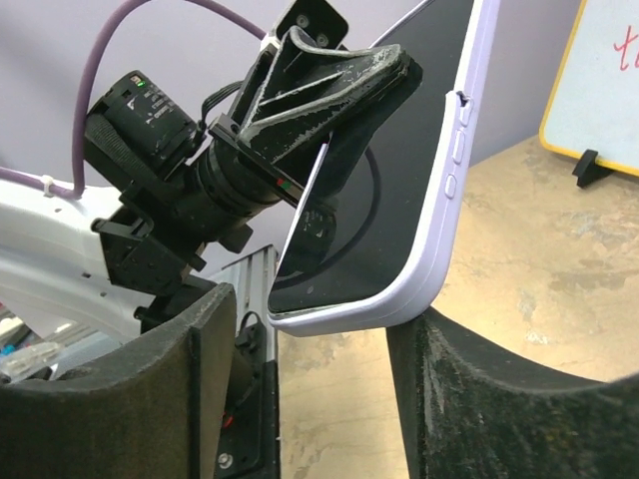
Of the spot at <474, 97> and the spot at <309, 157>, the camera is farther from the spot at <309, 157>.
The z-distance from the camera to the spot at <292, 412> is 16.6 inches.
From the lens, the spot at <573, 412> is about 1.8 inches away.
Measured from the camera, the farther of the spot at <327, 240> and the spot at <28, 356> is the spot at <28, 356>.
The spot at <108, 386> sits 2.4 inches from the camera.
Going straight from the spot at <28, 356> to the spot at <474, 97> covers 34.6 inches.
